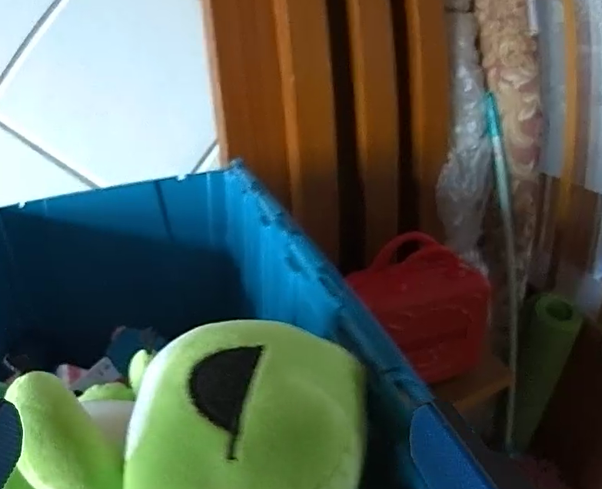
Seen from the camera, point 260,462 lies at a depth of fourteen centimetres.
From the viewpoint of this photo, point 298,355 is eighteen centimetres away.
Seen from the camera, point 551,388 lies at a depth of one hundred twenty centimetres.
